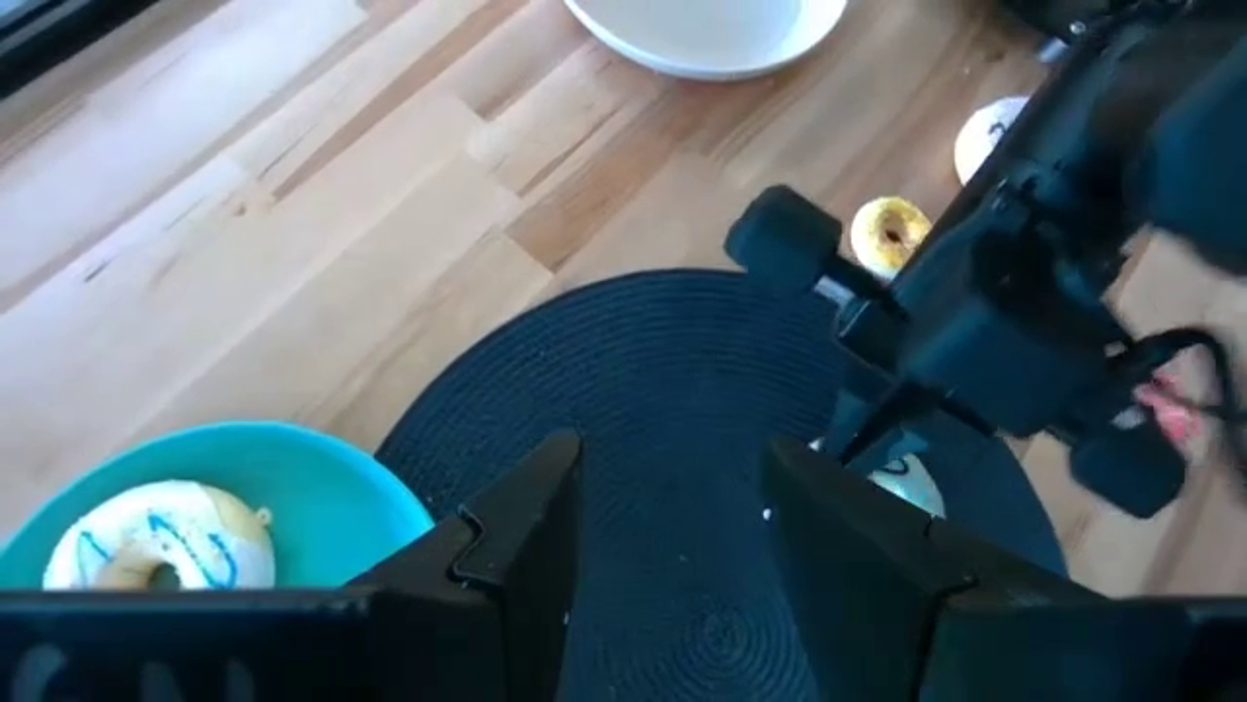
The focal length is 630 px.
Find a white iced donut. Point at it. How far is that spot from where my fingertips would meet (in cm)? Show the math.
Where the fingertips would meet: pixel (687, 467), depth ~ 11.0 cm
White iced donut: pixel (158, 541), depth ~ 25.7 cm
Forward = object depth - fingertip depth = 25.7 - 11.0 = 14.7 cm
Right of the fingertips ~ -20.3 cm
Down from the fingertips ~ 5.7 cm
Straight-line distance = sqrt(forward**2 + right**2 + down**2) = sqrt(14.7**2 + (-20.3)**2 + 5.7**2) = 25.7 cm
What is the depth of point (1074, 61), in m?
0.22
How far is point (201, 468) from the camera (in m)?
0.28
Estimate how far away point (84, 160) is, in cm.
32.9
